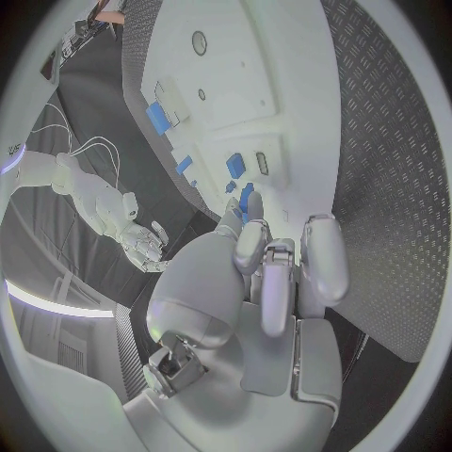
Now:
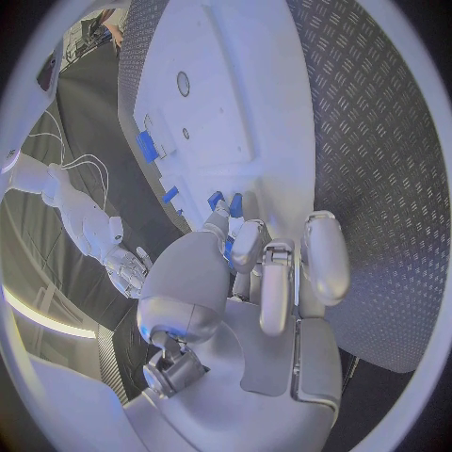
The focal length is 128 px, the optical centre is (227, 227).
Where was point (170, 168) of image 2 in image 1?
[183, 137]
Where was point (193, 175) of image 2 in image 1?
[209, 140]
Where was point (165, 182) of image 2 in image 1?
[177, 154]
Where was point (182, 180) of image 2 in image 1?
[196, 148]
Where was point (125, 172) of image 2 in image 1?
[135, 152]
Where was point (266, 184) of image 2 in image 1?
[291, 141]
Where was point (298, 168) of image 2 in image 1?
[324, 124]
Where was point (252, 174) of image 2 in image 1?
[275, 132]
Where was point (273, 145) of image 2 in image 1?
[298, 99]
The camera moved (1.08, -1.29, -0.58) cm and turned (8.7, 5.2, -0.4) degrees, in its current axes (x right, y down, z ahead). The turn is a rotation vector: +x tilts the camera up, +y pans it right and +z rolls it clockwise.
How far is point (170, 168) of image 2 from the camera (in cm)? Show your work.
Match in image 1: (183, 137)
Lens distortion: too large to triangulate
Depth ≈ 25.5 cm
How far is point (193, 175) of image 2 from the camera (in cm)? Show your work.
Match in image 1: (209, 140)
Lens distortion: too large to triangulate
Depth ≈ 20.1 cm
